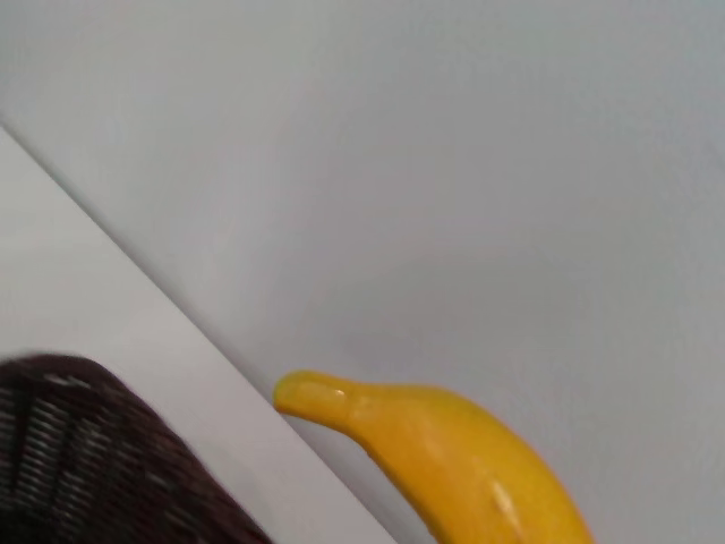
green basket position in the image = No green basket in this image
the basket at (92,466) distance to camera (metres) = 0.38
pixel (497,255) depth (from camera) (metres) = 0.40
